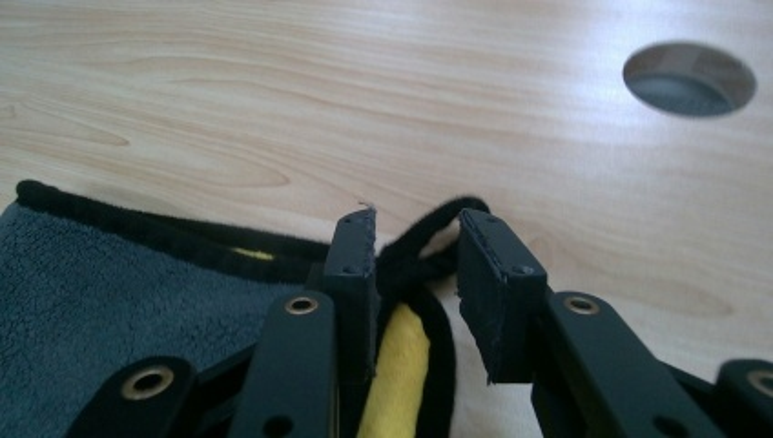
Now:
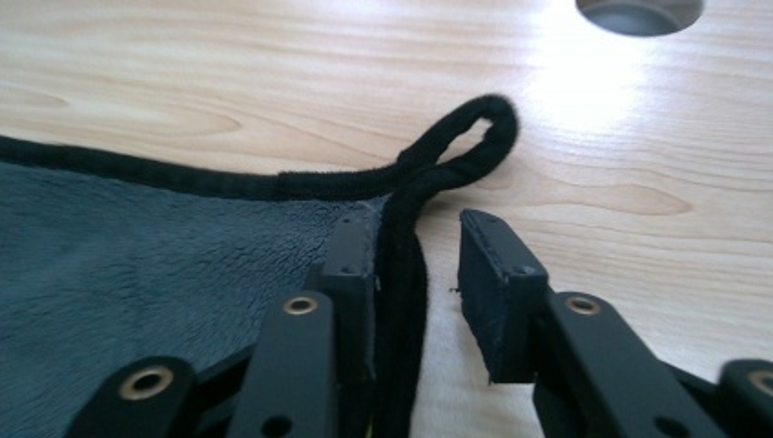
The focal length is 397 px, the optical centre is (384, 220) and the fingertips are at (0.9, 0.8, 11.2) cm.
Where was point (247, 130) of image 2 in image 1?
[294, 186]
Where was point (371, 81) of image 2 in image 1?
[415, 144]
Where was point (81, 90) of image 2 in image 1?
[141, 130]
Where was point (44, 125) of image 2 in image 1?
[107, 163]
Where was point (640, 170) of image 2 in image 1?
[682, 265]
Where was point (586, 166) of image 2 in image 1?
[625, 255]
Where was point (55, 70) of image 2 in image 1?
[118, 107]
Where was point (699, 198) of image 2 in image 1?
[742, 301]
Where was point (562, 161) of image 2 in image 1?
[601, 247]
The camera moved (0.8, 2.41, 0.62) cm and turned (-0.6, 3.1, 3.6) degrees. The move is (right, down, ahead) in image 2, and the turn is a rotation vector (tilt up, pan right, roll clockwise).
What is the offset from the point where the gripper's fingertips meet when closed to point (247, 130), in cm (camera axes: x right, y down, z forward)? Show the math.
Same point in image 1: (294, 186)
Lens distortion: small
Corrected for the turn = (294, 186) rotated by (0.6, -3.1, -3.6) degrees = (269, 188)
Shift in y = 188 - 130 = 58 px
Pixels from centre = 188 - 220 = -32 px
Depth = (focal length * move down - pixels from centre * move ahead) / shift = (397 * 2.41 - (-32) * 0.62) / 58 = (956.77 - (-19.84)) / 58 = 976.61 / 58 = 16.8 cm
Right of the camera = (x - centre x) * depth / focal length = (247 - 384) * 16.8 / 397 = -5.8 cm
Down from the camera = (y - centre y) * depth / focal length = (130 - 220) * 16.8 / 397 = -3.8 cm
Offset = (right, down, depth) - fingertips = (-5.8, -3.8, 16.8) - (0.9, 0.8, 11.2) = (-6.7, -4.6, 5.6) cm
If I closed now, would that point be between the fingertips? no
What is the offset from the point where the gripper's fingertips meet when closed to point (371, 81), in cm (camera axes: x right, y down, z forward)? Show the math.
Same point in image 1: (415, 144)
Lens distortion: small
Corrected for the turn = (415, 144) rotated by (0.6, -3.1, -3.6) degrees = (389, 139)
Shift in y = 139 - 81 = 58 px
Pixels from centre = 139 - 220 = -81 px
Depth = (focal length * move down - pixels from centre * move ahead) / shift = (397 * 2.41 - (-81) * 0.62) / 58 = (956.77 - (-50.22)) / 58 = 1006.99 / 58 = 17.4 cm
Right of the camera = (x - centre x) * depth / focal length = (371 - 384) * 17.4 / 397 = -0.6 cm
Down from the camera = (y - centre y) * depth / focal length = (81 - 220) * 17.4 / 397 = -6.1 cm
Offset = (right, down, depth) - fingertips = (-0.6, -6.1, 17.4) - (0.9, 0.8, 11.2) = (-1.5, -6.9, 6.2) cm
If I closed now, would that point be between the fingertips? no
